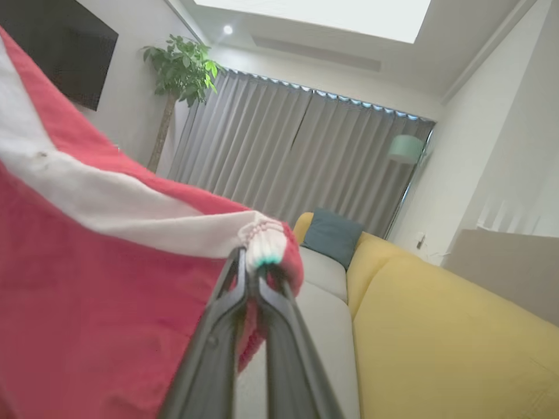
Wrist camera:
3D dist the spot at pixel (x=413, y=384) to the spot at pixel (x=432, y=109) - 358 centimetres.
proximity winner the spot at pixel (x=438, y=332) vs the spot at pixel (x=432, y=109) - The spot at pixel (x=438, y=332).
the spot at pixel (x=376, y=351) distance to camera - 81 centimetres.
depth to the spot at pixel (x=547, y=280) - 80 centimetres.
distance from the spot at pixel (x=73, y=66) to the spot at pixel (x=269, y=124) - 223 centimetres.
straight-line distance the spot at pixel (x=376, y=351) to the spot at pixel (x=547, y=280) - 49 centimetres.
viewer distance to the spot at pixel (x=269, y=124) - 385 centimetres.
